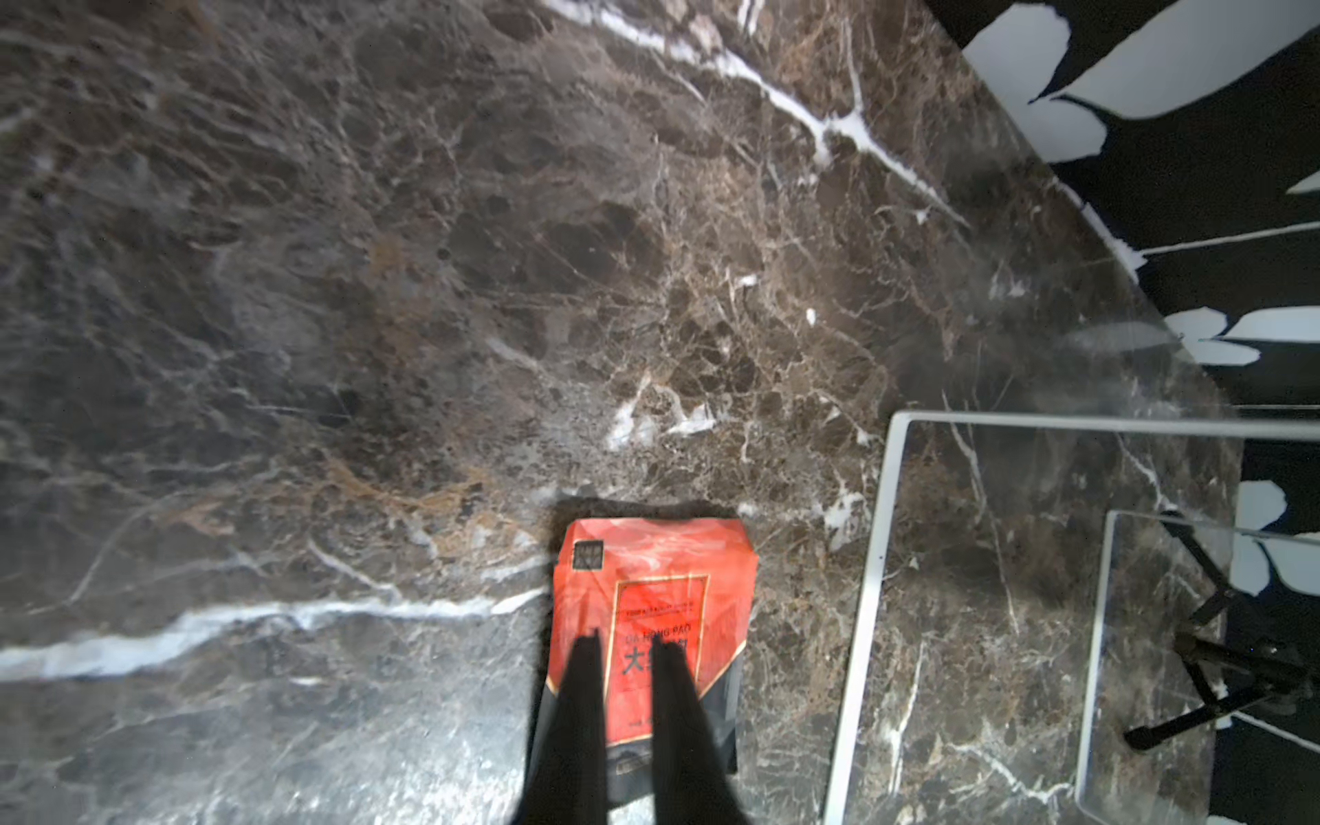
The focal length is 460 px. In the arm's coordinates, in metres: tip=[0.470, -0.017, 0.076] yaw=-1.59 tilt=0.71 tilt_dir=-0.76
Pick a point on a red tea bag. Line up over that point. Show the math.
Red tea bag: at (658, 564)
Spot straight below the gripper: (648, 662)
Gap right in the image ≈ 0.033 m
Gap up in the image ≈ 0.001 m
Image right, in the arm's axes = (cos(yaw), sin(yaw)) = (cos(-1.59), sin(-1.59)) = (-0.019, -1.000)
Image up, in the arm's axes = (-sin(yaw), cos(yaw)) = (1.000, -0.019)
Move = gap right · image right + gap up · image up = 0.033 · (-0.019, -1.000) + 0.001 · (1.000, -0.019) = (0.000, -0.033) m
New position = tip + move = (0.470, -0.017) + (0.000, -0.033) = (0.470, -0.050) m
Length of the move = √(0.000² + (-0.033)²) = 0.033 m
Lined up already (within 0.02 m)? 0.033 ≥ 0.02, so no
